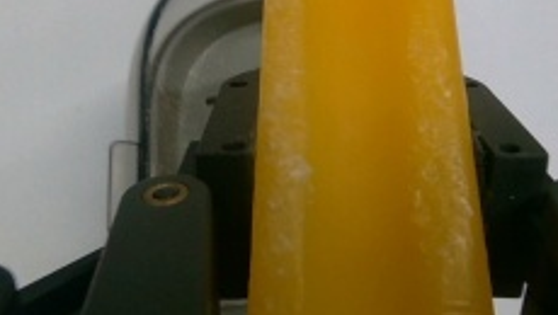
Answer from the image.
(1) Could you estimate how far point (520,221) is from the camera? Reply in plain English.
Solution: Point (520,221) lies at roughly 0.080 meters from the camera.
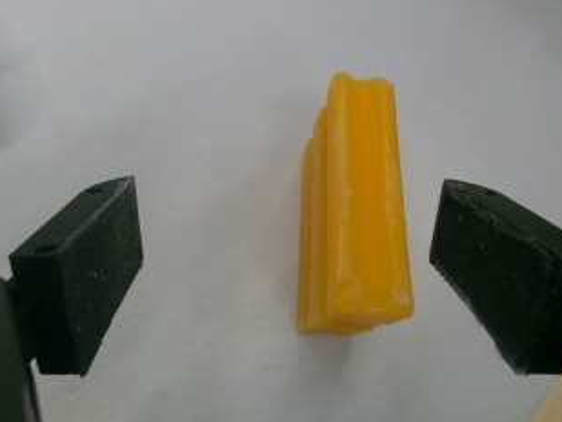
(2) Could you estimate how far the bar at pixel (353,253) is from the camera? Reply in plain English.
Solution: The bar at pixel (353,253) lies at roughly 0.143 meters from the camera.
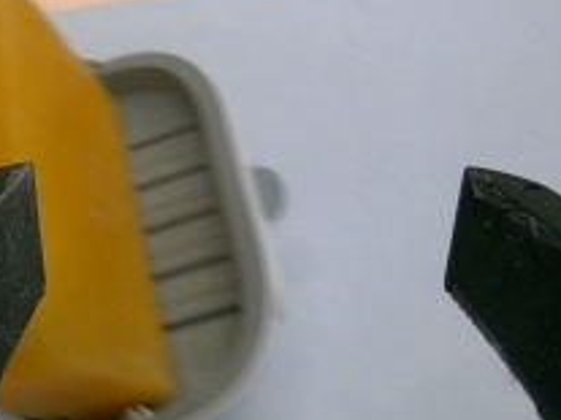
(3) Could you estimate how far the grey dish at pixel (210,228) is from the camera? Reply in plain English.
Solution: The grey dish at pixel (210,228) lies at roughly 0.192 meters from the camera.
